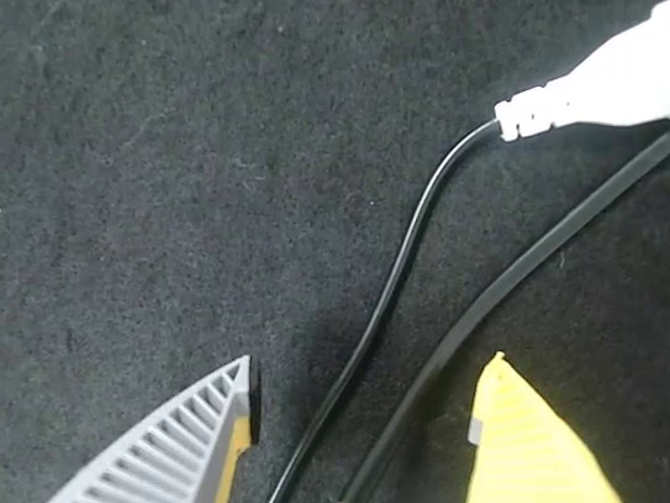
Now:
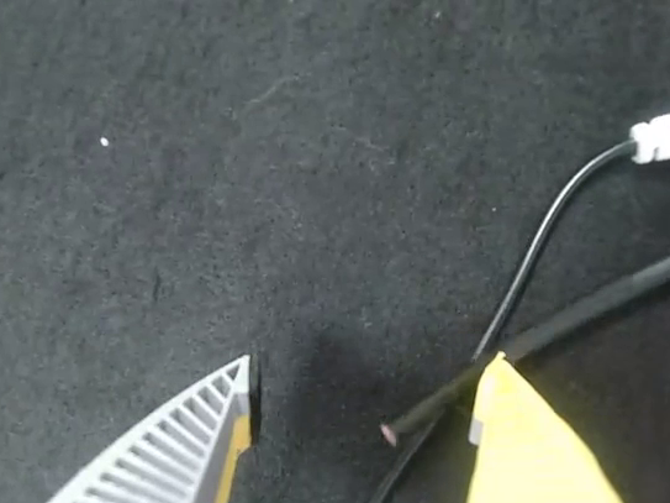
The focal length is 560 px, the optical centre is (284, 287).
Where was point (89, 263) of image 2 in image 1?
[3, 328]
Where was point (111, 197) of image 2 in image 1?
[11, 260]
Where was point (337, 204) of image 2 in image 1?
[223, 227]
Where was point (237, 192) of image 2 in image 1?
[127, 233]
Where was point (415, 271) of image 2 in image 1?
[308, 277]
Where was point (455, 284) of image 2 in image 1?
[349, 283]
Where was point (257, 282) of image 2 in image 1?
[162, 316]
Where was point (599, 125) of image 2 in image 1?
[454, 103]
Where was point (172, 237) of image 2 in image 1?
[75, 288]
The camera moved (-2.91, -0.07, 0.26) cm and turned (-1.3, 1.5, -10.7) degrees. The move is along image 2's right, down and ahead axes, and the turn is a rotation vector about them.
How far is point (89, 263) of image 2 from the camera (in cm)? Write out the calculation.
Same point in image 1: (3, 328)
Lens distortion: small
With the camera's turn undone = (3, 328) rotated by (1.3, -1.5, 10.7) degrees = (-17, 261)
Disparity in x = -17 − 89 = -106 px
Pixels from centre = -17 − 284 = -301 px
Depth = (focal length × move right − pixels from centre × move ahead) / disparity = (560 × (-2.91) − (-301) × 0.26) / (-106) = (-1629.6 − (-78.26)) / (-106) = -1551.34 / (-106) = 14.6 cm
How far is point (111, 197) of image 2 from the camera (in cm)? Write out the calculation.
Same point in image 1: (11, 260)
Lens distortion: small
With the camera's turn undone = (11, 260) rotated by (1.3, -1.5, 10.7) degrees = (3, 194)
Disparity in x = 3 − 111 = -108 px
Pixels from centre = 3 − 284 = -281 px
Depth = (focal length × move right − pixels from centre × move ahead) / disparity = (560 × (-2.91) − (-281) × 0.26) / (-108) = (-1629.6 − (-73.06)) / (-108) = -1556.54 / (-108) = 14.4 cm
